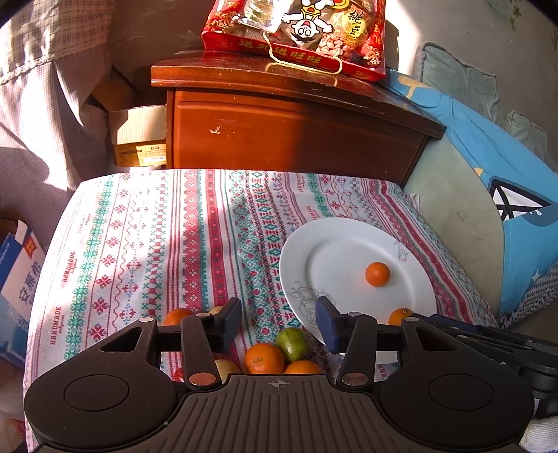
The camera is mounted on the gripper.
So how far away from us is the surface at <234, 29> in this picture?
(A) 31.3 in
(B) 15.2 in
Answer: (B)
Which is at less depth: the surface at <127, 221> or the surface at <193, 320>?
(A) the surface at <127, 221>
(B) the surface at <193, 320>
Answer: (B)
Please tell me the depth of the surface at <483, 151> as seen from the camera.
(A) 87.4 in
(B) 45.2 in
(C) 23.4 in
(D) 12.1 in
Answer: (D)
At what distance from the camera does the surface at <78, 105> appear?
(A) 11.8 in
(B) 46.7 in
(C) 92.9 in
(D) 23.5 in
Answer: (A)
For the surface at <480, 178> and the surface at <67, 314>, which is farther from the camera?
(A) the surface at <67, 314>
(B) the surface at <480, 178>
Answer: (B)
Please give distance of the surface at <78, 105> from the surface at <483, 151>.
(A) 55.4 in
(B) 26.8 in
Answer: (B)
